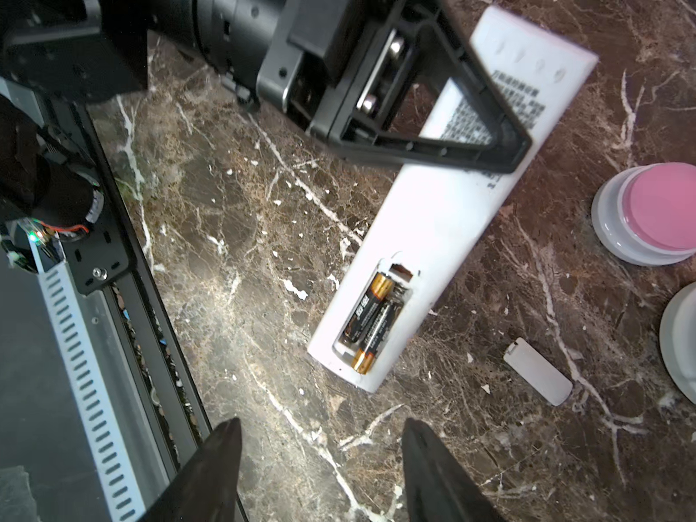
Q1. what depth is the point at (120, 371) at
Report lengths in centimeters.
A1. approx. 29.0 cm

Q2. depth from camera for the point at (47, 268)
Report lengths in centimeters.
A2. approx. 32.1 cm

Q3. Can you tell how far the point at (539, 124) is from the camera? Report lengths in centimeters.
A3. approx. 13.0 cm

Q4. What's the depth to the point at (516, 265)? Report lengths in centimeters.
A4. approx. 30.2 cm

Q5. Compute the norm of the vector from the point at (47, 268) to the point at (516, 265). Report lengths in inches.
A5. approx. 20.8 in

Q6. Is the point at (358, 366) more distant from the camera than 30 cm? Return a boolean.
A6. false

